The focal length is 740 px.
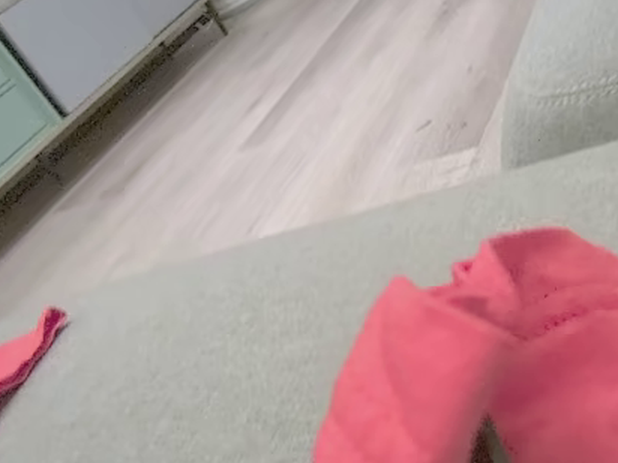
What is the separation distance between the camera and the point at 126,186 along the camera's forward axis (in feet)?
7.044

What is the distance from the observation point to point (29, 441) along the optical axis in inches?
14.08

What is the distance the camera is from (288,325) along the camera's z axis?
1.042 ft

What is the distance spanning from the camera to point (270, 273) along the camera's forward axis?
38.0cm

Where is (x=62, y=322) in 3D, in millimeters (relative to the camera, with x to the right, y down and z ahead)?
(-152, 59, 482)

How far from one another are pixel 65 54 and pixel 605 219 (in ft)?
7.949

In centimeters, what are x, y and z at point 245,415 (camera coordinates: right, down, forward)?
(-2.4, 6.9, 27.6)

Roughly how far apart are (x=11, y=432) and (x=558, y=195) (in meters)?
0.287

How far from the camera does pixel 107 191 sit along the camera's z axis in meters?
2.195

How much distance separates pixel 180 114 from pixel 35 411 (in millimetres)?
2159

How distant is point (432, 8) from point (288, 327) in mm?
1840

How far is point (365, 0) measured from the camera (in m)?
2.431

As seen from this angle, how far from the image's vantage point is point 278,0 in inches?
123.73

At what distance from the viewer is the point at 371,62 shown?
1901 millimetres

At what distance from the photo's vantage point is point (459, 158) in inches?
49.09

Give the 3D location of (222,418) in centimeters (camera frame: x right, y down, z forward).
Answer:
(-3.3, 7.2, 28.2)
